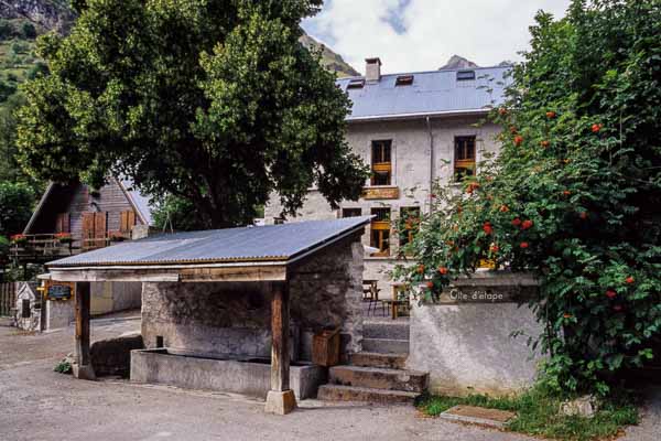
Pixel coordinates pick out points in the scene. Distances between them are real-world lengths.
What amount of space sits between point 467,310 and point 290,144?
5787 mm

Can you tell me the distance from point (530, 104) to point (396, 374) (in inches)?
169

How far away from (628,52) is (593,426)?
4621 millimetres

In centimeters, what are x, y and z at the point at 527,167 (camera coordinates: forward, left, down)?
(716, -247, -67)

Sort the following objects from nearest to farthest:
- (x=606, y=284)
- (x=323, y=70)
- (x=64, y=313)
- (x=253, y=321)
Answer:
(x=606, y=284) < (x=253, y=321) < (x=323, y=70) < (x=64, y=313)

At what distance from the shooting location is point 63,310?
1702 cm

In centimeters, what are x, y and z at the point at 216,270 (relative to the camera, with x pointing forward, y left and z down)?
(815, 163, 72)

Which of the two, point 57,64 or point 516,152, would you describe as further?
point 57,64

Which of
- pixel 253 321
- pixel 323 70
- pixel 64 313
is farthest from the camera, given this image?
pixel 64 313

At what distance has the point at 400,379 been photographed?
7.91 meters

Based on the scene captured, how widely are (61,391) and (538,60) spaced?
9.11m

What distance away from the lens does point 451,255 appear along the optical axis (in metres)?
7.28

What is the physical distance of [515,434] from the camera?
6340 mm

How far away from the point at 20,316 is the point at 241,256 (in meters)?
13.5

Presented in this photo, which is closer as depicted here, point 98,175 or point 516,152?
point 516,152

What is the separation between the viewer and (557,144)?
23.7 feet

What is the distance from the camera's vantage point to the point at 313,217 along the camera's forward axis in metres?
22.5

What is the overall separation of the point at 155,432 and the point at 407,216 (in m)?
4.36

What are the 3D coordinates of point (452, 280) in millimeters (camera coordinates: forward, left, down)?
(7660, -1638, 808)

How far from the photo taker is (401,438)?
633 centimetres

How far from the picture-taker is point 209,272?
8.24m

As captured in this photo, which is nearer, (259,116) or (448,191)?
(448,191)

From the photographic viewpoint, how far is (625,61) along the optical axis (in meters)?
7.16
